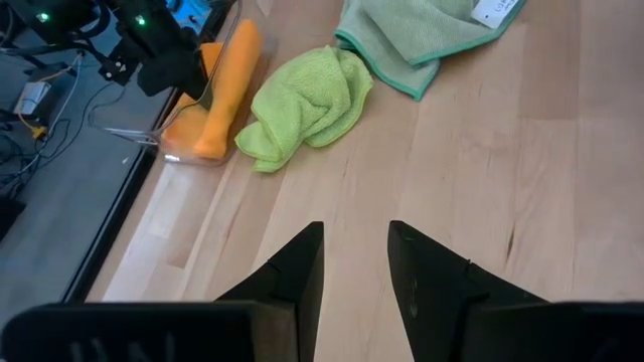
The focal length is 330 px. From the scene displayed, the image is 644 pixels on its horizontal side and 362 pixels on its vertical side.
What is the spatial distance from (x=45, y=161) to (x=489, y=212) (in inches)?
126.89

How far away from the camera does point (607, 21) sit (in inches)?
12.60

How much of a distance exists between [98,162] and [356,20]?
2.435m

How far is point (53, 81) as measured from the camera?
286.0cm

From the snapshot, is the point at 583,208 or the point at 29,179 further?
the point at 29,179

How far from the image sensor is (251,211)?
1.278 feet

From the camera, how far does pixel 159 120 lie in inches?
20.52

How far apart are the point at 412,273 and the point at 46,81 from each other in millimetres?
3807

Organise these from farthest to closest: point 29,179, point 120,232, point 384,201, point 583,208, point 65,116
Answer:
1. point 65,116
2. point 29,179
3. point 120,232
4. point 384,201
5. point 583,208

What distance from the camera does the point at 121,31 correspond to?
1.310 feet

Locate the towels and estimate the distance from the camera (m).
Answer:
(411,48), 0.361 m

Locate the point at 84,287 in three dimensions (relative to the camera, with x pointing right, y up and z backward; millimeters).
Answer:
(-325, -138, -434)

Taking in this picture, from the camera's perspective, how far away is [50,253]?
2007 millimetres

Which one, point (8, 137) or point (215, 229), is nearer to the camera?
point (215, 229)

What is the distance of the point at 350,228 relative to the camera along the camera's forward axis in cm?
33.2

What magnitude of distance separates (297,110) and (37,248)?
2.538 meters

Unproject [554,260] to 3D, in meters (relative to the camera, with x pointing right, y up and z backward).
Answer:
(0.181, -0.060, -0.254)

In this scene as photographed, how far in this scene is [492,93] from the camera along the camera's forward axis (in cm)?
33.4
